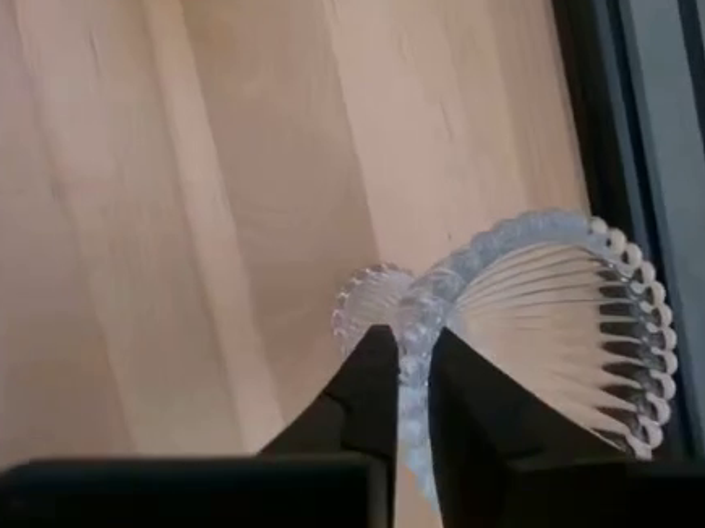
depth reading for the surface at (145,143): 6.4 inches.
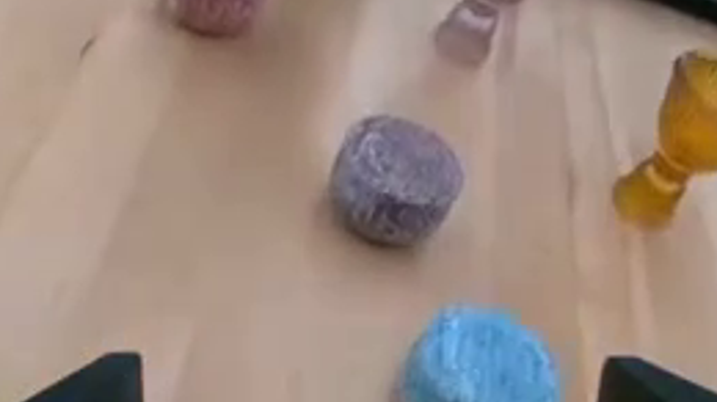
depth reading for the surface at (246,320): 15.6 inches.
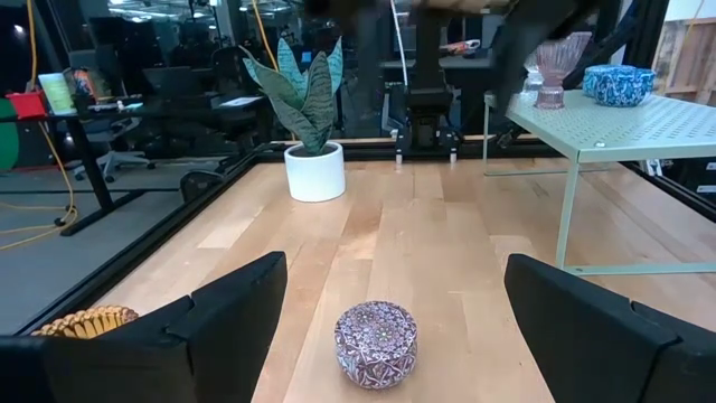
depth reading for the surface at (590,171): 25.3 inches.
